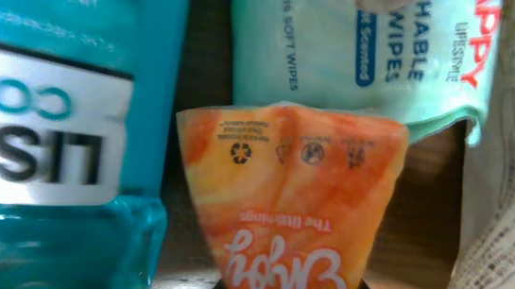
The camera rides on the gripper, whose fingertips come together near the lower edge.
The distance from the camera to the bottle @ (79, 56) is 1.9in.
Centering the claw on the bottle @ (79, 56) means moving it 1.3in left and 2.6in up.
